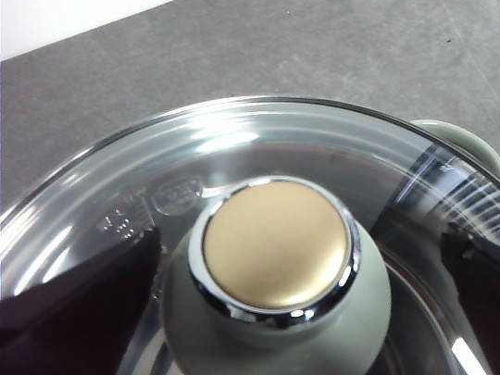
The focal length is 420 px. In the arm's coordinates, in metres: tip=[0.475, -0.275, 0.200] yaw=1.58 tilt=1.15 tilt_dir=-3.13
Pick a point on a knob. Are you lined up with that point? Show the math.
Knob: pixel (279, 250)
Spot straight below the gripper: (303, 238)
Gap right in the picture ≈ -0.006 m
Gap up in the picture ≈ -0.015 m
Picture right, in the arm's axes = (cos(yaw), sin(yaw)) = (cos(1.58), sin(1.58)) = (-0.009, 1.000)
Picture up, in the arm's axes = (-sin(yaw), cos(yaw)) = (-1.000, -0.009)
Move = gap right × picture right + gap up × picture up = -0.006 × (-0.009, 1.000) + (-0.015) × (-1.000, -0.009) = (0.015, -0.006) m
Goal = tip + move = (0.475, -0.275) + (0.015, -0.006) = (0.490, -0.281) m
Distance to move = √(0.015² + (-0.006)²) = 0.016 m
Lined up (within 0.02 m)? 0.016 < 0.02, so yes
